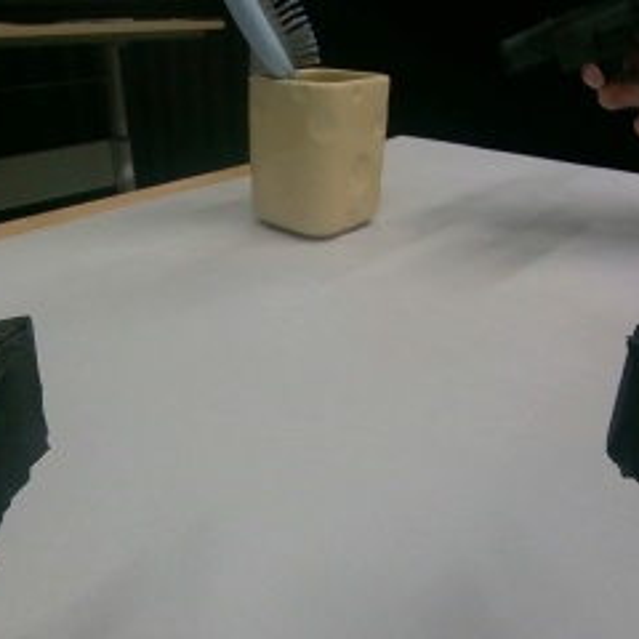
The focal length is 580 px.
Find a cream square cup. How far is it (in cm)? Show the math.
Position in the image: (318, 150)
Edge pixels: (251, 142), (381, 150)
Size in pixels = sqrt((381 - 251)^2 + (150 - 142)^2) = 130 px
Real size ≈ 9.7 cm
Distance = focal length * real size / size in pixels = 580 * 9.7 / 130 = 43.3 cm
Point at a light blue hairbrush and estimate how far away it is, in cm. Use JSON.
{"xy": [272, 30], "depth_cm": 39.9}
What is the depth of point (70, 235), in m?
0.449
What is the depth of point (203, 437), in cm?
23.7
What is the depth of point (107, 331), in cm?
31.7
